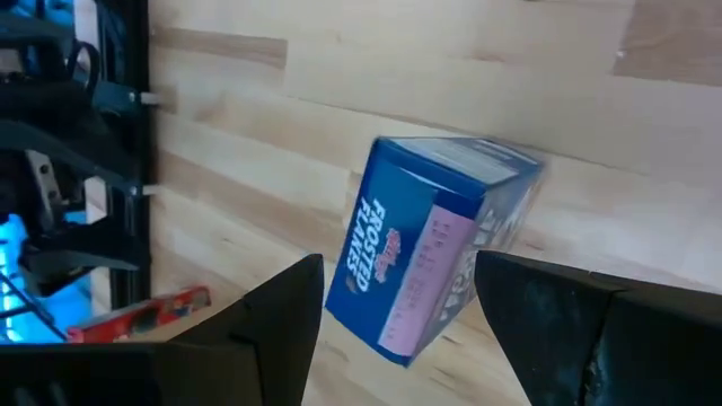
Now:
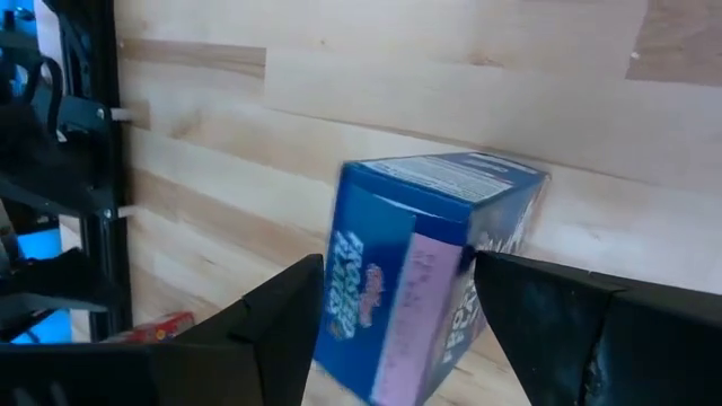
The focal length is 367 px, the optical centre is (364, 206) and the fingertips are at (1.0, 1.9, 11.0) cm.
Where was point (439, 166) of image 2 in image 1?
[454, 149]
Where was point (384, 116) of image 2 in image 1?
[395, 105]
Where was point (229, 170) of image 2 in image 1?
[247, 153]
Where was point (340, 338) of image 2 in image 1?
[354, 291]
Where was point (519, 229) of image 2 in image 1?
[516, 211]
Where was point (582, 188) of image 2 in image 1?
[575, 176]
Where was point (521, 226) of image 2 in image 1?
[519, 208]
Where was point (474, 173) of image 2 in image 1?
[484, 158]
